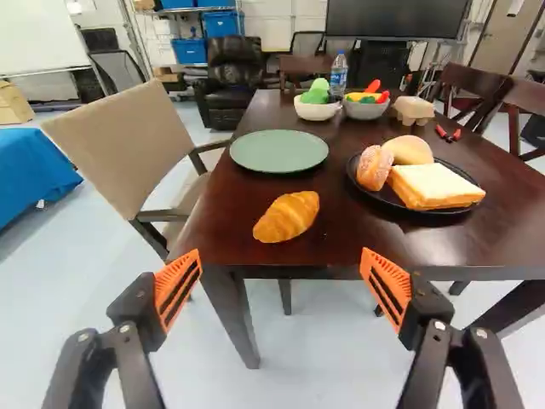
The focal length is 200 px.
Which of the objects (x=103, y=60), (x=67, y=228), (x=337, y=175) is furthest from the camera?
(x=103, y=60)

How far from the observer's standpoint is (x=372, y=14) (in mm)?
2461

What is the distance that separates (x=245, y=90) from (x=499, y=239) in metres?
2.932

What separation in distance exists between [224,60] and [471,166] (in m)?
3.046

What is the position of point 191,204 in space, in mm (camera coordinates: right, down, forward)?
(-361, -31, 817)

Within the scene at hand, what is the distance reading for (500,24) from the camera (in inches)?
119.62

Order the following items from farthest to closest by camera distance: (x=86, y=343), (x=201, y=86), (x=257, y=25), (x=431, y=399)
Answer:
(x=257, y=25) → (x=201, y=86) → (x=86, y=343) → (x=431, y=399)

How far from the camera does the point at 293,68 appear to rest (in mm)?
1104

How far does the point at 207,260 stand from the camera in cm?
29.3

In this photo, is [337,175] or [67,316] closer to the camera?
[337,175]

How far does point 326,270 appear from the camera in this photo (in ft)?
0.952

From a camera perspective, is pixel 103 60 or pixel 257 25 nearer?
pixel 103 60

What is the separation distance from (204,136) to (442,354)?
2893mm

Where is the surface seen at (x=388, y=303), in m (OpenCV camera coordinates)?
(0.072, 0.061, 0.136)

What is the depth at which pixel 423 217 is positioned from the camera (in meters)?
0.354

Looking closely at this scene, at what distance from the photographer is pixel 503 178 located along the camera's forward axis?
1.460 feet

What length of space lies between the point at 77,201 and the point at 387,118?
2228mm

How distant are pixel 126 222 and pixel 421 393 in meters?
1.753

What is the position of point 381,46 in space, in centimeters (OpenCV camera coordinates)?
(132.0, -219.9, 264.2)

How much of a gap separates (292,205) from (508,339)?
47.05 inches

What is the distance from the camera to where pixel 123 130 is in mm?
538

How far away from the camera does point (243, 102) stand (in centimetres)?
250.3

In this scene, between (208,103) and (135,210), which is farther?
(208,103)
